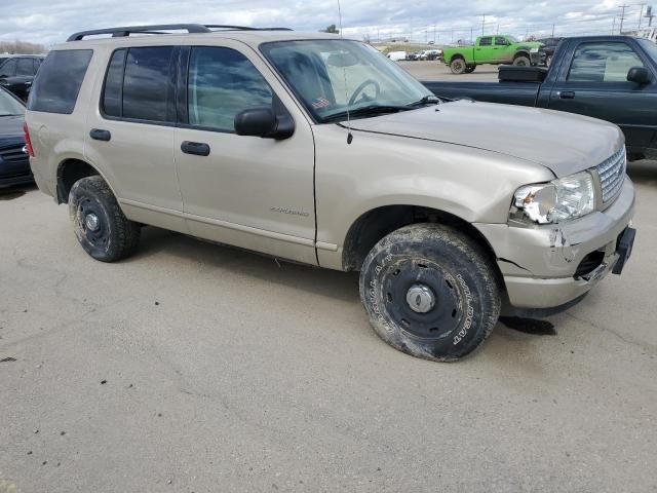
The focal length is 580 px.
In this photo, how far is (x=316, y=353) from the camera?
3.44m

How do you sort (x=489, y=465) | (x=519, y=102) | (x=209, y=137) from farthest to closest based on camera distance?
(x=519, y=102) > (x=209, y=137) > (x=489, y=465)

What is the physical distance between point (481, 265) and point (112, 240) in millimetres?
3222

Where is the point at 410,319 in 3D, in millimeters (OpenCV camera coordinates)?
(467, 420, 3305)

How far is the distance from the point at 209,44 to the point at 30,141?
239 centimetres

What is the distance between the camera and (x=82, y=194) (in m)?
4.91

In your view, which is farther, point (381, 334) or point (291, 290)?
point (291, 290)

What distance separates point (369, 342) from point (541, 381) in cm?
101

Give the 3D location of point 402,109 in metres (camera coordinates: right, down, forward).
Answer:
(0.49, -0.90, 3.81)

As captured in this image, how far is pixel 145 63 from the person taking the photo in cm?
424

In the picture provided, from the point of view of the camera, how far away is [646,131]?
21.7 feet

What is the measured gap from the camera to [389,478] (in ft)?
7.98

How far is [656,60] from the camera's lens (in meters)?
6.72

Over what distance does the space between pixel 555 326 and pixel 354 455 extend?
5.72 ft

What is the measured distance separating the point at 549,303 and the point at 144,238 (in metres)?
4.05

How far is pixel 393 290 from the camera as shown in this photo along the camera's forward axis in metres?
3.31

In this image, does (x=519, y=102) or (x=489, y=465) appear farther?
(x=519, y=102)

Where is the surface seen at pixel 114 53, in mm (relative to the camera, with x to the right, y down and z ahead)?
(-1662, -1495, 4484)

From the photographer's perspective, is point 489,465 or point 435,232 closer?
point 489,465

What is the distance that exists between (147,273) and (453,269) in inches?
109

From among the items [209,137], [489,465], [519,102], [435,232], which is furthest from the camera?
[519,102]

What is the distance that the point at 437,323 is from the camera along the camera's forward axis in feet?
10.6

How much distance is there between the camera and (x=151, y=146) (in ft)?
13.6
